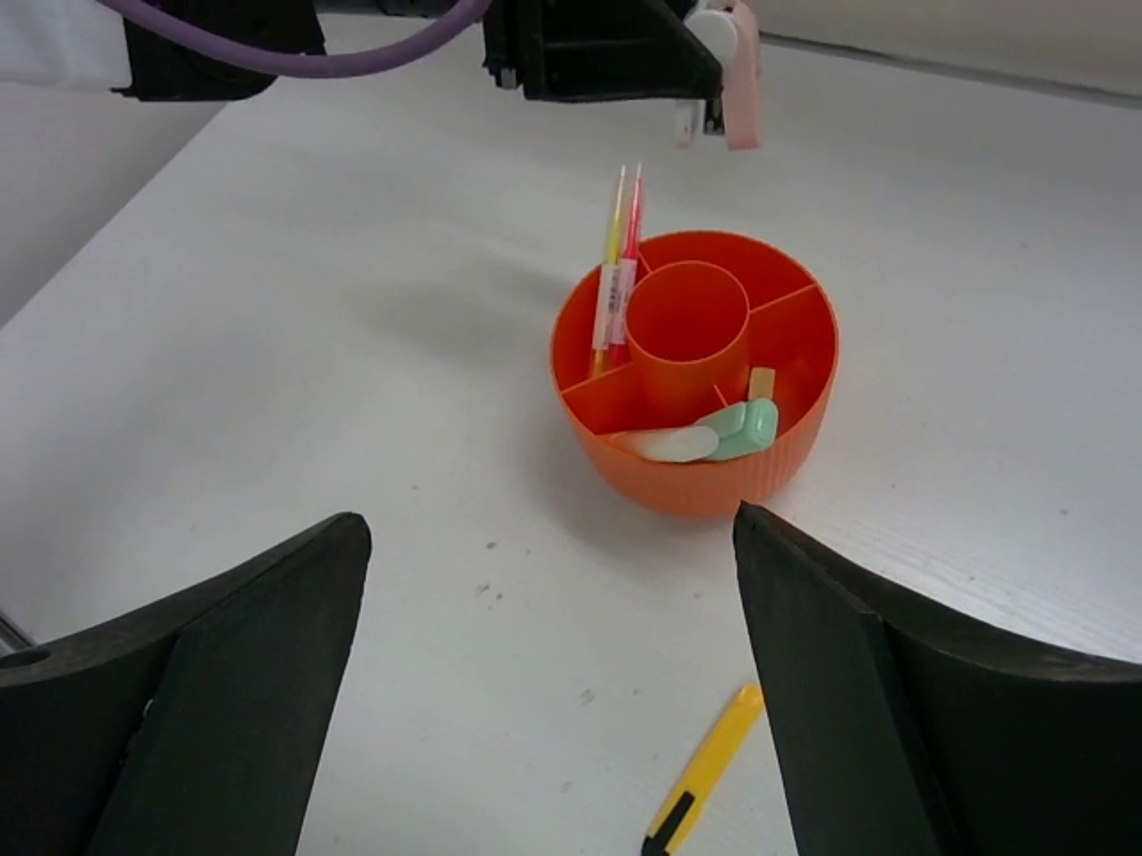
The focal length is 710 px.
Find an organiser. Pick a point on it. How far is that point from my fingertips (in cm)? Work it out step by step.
Where the fingertips would meet: at (549, 524), depth ~ 14.9 cm
Organiser: at (791, 337), depth ~ 38.1 cm
Ahead = object depth - fingertip depth = 38.1 - 14.9 = 23.2 cm
Right of the fingertips ~ 12.2 cm
Down from the fingertips ~ -7.1 cm
Total distance = sqrt(ahead**2 + right**2 + down**2) = sqrt(23.2**2 + 12.2**2 + (-7.1)**2) = 27.2 cm
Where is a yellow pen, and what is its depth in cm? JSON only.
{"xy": [680, 812], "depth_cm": 34.6}
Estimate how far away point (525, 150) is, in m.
0.599
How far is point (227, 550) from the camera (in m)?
0.474
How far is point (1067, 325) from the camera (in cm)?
43.0
